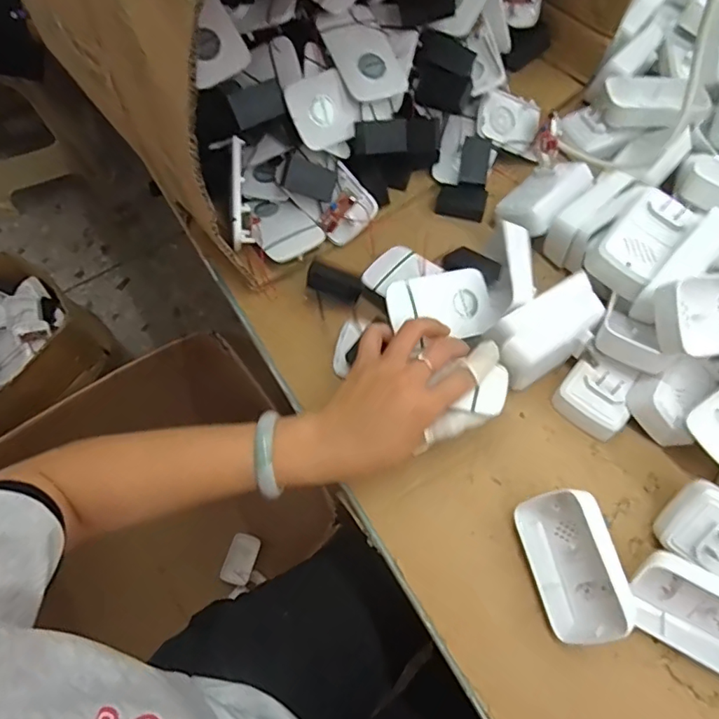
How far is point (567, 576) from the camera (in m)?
0.354
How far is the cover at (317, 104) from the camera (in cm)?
46.4
